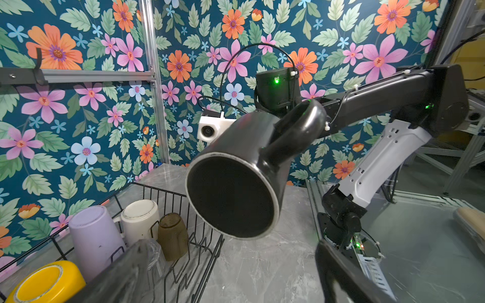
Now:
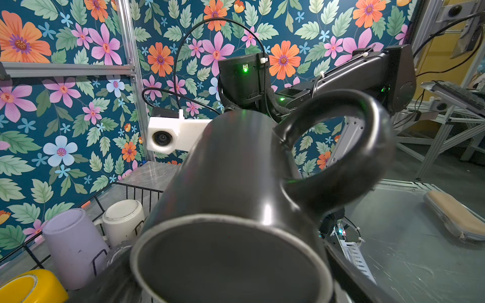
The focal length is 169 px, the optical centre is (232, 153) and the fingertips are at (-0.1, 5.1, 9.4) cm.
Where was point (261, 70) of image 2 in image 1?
[291, 81]
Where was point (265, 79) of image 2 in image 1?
[294, 89]
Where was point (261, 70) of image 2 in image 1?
[291, 81]
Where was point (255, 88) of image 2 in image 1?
[284, 96]
